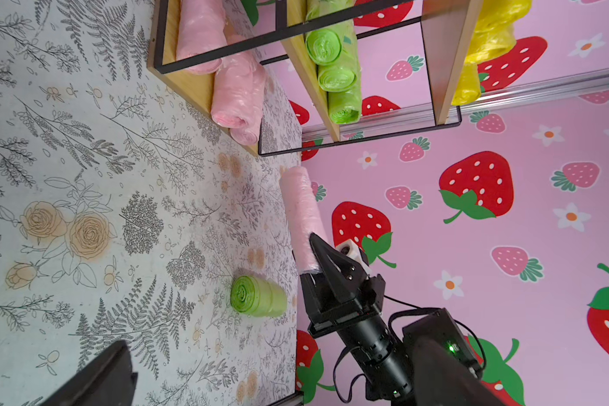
**Question:** Turning the photo upside down by flipping it top to bottom, on which side would the outermost pink roll at pixel <200, 23> appear, right or left?
**Answer:** Left.

**Question:** Which way should the outermost pink roll at pixel <200, 23> slide to reach the nearer side edge of the photo, right or left?
**Answer:** Left.

